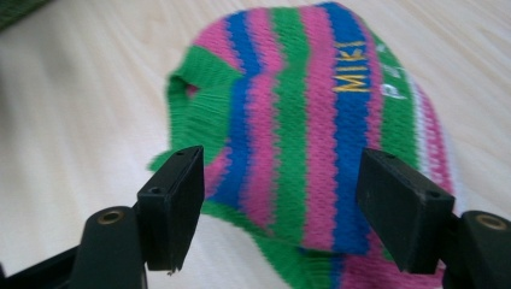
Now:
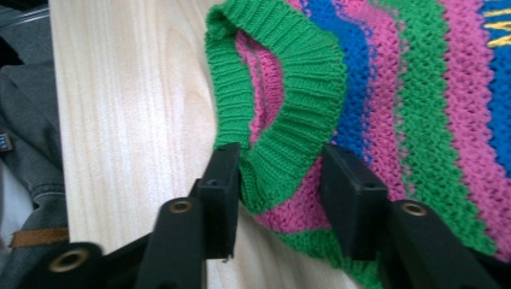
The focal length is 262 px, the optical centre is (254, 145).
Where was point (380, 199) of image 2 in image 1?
on the gripper
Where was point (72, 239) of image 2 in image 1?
out of view
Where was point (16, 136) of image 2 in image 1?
out of view
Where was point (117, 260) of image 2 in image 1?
on the gripper
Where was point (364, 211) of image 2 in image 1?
on the gripper
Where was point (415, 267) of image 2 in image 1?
on the gripper
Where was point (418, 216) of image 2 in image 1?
on the gripper
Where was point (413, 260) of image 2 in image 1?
on the gripper
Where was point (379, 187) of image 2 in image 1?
on the gripper
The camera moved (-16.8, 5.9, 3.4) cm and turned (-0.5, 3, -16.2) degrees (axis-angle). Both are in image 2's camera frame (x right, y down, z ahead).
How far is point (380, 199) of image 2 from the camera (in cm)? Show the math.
In image 1: it moves with the camera, so can't triangulate
Estimated depth ≈ 6.7 cm
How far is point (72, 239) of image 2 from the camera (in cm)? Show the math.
In image 1: out of view, so can't triangulate
Estimated depth ≈ 11.5 cm
